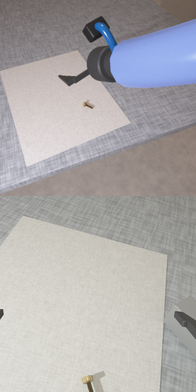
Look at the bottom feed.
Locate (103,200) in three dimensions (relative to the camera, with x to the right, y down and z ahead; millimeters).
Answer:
(13, -224, 569)

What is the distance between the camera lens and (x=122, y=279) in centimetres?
42.3

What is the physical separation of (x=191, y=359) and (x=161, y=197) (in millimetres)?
439

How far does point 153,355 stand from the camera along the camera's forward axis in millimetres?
344

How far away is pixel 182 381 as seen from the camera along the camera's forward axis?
33.0 cm

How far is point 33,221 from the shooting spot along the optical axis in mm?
477

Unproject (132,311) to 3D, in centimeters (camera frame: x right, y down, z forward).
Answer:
(5.5, 2.8, 38.5)

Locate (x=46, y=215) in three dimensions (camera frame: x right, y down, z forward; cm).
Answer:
(-11.0, -16.7, 49.8)

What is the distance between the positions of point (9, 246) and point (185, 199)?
0.469 meters

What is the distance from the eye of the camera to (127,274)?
43.2cm

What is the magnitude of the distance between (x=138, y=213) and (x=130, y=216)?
26 mm

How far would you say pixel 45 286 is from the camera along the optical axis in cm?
38.3

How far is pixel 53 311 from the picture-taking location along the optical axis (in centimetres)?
35.8

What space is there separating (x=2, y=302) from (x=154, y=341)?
23.6 cm

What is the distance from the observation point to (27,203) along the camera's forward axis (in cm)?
51.2

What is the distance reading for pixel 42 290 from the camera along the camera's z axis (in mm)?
378

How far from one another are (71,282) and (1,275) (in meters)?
0.116
